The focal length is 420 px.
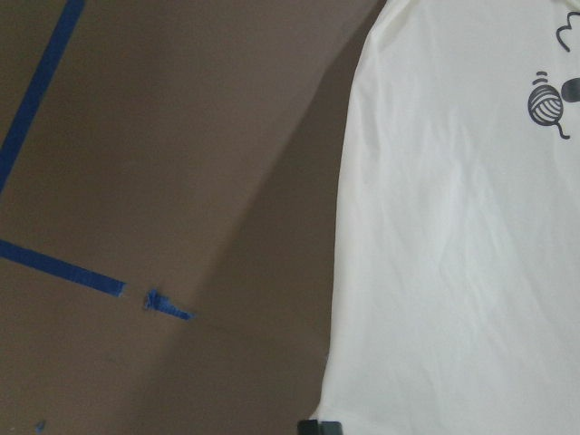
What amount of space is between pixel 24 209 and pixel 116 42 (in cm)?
12.2

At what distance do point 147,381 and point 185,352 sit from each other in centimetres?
3.0

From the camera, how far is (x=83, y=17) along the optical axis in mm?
272

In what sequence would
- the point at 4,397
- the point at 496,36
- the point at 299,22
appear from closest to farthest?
the point at 4,397 < the point at 299,22 < the point at 496,36

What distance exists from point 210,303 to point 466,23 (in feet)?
0.93

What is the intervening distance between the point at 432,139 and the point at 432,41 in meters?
0.07

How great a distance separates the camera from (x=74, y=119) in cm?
26.9

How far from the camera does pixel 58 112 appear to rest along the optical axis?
0.27 meters

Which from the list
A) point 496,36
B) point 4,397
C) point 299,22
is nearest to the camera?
point 4,397

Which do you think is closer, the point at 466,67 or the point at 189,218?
the point at 189,218

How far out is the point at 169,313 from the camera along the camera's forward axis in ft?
0.92

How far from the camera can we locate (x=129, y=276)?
0.28 metres

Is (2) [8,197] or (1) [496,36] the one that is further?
(1) [496,36]

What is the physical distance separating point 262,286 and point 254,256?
2.2cm

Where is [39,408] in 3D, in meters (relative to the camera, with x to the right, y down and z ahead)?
(-0.157, 0.117, 0.261)

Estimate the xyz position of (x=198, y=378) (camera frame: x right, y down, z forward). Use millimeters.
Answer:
(-62, 107, 284)

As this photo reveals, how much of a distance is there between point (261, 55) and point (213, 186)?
9.9cm

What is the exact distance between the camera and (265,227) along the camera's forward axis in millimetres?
296

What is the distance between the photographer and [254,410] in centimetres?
29.0

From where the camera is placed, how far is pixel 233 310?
0.29 meters

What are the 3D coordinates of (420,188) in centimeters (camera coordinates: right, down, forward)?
(9.3, -2.3, 30.4)

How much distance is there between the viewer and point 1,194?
0.26m

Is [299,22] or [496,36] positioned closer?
[299,22]
